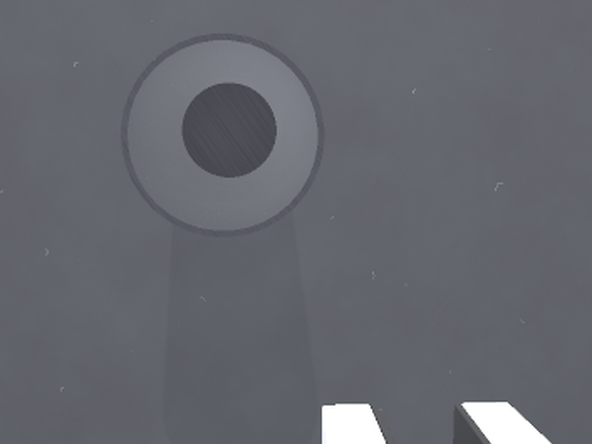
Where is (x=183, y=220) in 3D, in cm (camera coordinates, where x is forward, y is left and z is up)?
(30.2, 5.2, 0.1)

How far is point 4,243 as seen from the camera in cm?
40.8

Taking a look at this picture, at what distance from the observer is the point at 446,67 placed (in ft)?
1.346

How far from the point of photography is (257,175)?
1.286 feet

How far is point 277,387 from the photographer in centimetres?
43.6

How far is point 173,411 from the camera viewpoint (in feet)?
1.424

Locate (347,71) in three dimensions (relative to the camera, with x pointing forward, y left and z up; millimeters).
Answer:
(406, -32, 93)

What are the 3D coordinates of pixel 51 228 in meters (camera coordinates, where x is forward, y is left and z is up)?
(0.408, 0.154, -0.004)

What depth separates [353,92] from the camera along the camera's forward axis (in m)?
0.409

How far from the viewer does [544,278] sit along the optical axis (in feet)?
1.435

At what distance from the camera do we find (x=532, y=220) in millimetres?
430

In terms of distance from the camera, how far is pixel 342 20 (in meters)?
0.401
